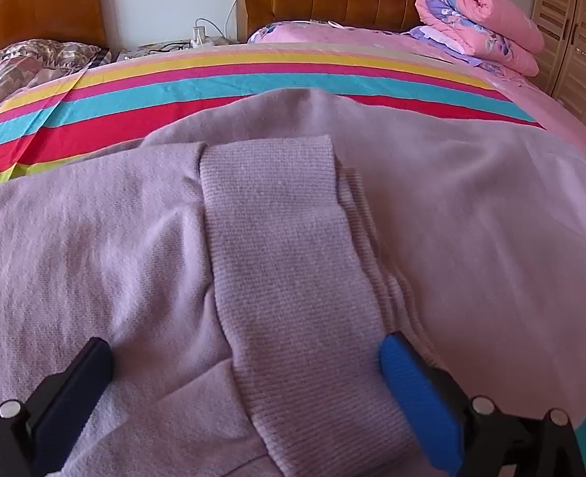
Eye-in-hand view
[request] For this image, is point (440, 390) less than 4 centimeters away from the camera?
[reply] no
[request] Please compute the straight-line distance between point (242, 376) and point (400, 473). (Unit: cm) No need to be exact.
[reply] 7
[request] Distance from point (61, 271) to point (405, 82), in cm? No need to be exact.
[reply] 42
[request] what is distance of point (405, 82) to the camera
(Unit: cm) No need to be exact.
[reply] 37
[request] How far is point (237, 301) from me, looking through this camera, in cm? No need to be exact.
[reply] 11
